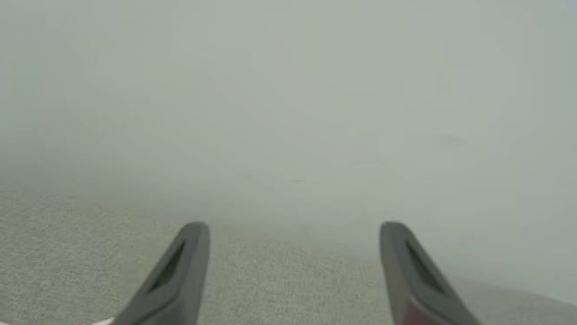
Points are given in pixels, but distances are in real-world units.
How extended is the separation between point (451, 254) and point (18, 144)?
0.60 meters

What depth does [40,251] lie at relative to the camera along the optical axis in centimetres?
31.4

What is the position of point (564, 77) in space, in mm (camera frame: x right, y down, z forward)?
(277, -86, 434)

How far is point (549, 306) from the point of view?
0.36 metres

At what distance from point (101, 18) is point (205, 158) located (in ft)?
0.64

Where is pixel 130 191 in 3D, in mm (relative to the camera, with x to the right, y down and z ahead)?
(-217, 40, 587)

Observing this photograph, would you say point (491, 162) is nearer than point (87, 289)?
No

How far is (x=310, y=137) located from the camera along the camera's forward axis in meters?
0.51

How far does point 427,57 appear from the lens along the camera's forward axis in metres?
0.45

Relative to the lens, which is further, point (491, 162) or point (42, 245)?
point (491, 162)

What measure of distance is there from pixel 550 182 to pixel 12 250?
1.731ft

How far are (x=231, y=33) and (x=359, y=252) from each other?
12.20 inches

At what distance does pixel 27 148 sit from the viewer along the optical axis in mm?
593

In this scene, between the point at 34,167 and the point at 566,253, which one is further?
the point at 34,167

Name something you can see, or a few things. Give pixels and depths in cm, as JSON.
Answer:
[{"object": "wall", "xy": [291, 30], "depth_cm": 46.8}]

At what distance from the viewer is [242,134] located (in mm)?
524

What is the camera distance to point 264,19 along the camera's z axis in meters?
0.47

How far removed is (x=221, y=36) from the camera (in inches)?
19.06
